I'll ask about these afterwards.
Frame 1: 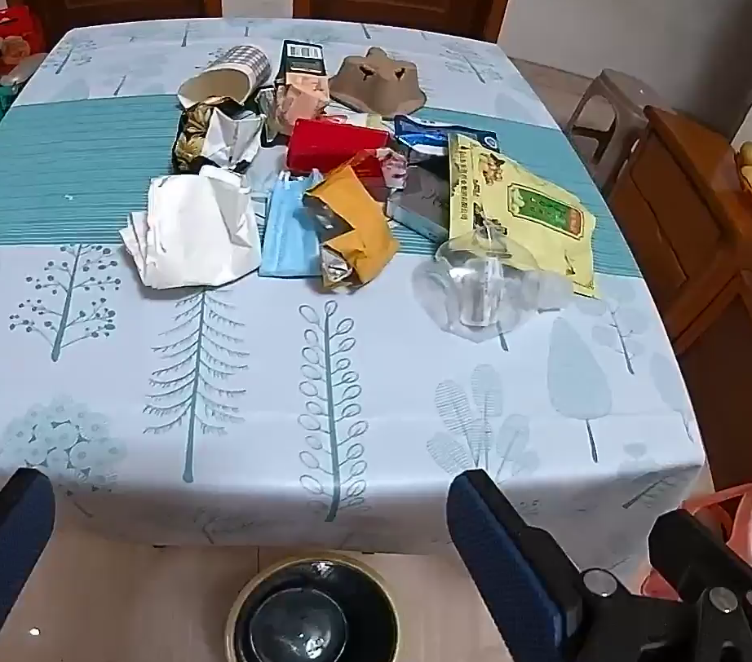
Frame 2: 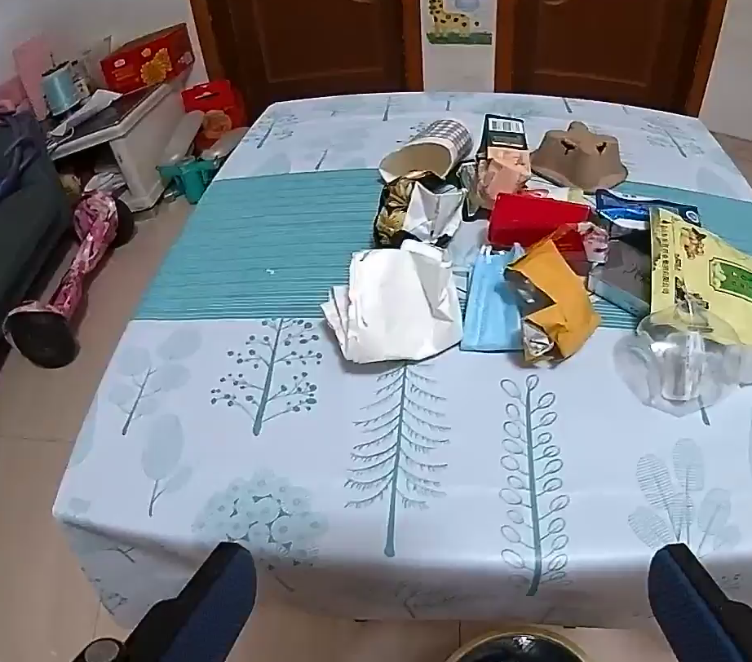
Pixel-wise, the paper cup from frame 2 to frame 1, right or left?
left

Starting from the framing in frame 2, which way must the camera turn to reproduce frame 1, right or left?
right

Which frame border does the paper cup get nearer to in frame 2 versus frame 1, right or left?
right

